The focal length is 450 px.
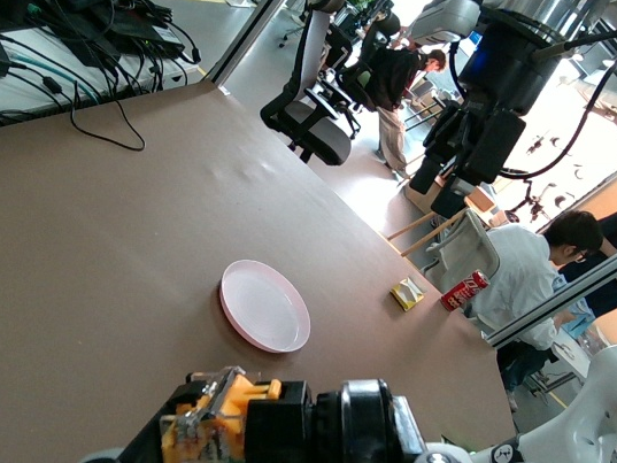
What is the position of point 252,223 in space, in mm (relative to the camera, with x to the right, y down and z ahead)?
(-119, -16, 947)

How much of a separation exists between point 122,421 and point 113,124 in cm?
57.0

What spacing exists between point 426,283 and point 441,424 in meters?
0.573

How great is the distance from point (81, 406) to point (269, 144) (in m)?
0.953

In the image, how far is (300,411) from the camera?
124 millimetres

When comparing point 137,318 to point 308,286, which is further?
point 308,286

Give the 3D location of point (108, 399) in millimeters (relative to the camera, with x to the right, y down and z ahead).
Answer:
(-223, 187, 490)

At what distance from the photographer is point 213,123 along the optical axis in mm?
1144

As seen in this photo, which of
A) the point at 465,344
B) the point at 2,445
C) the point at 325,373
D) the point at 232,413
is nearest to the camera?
the point at 232,413

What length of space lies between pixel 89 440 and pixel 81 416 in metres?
0.027

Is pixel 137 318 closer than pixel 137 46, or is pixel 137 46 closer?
pixel 137 318

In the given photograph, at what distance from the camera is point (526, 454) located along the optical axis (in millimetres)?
724

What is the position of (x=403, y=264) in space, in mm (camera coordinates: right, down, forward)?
(301, 106, 1401)

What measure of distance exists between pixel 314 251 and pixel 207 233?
1.020 ft

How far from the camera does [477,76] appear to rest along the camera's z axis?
16.02 inches

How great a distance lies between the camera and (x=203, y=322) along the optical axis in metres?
0.663

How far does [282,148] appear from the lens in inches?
52.97

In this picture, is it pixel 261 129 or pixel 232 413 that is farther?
pixel 261 129

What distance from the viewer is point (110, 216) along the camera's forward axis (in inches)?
26.89

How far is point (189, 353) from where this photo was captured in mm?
607

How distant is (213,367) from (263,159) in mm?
704

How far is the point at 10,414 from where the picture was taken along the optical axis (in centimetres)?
41.8

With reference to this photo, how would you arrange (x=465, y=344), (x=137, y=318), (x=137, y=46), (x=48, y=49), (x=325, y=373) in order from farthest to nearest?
(x=465, y=344)
(x=137, y=46)
(x=48, y=49)
(x=325, y=373)
(x=137, y=318)
